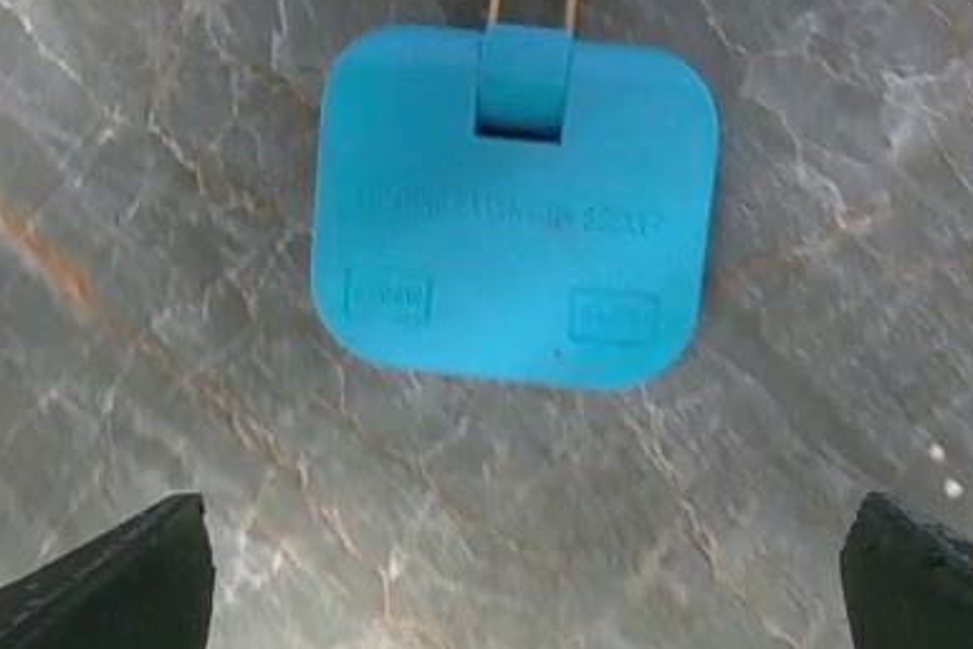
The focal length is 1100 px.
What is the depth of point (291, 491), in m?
0.21
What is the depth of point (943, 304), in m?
0.19
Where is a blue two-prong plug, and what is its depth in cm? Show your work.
Location: (516, 137)
Edge pixels: (321, 141), (713, 182)
Span in pixels = sqrt((713 - 321)^2 + (182 - 141)^2) = 394 px
Physical span: about 6.4 cm
Depth = focal length * physical span / span in pixels = 1100 * 6.4 / 394 = 17.9 cm
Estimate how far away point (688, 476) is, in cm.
20.2
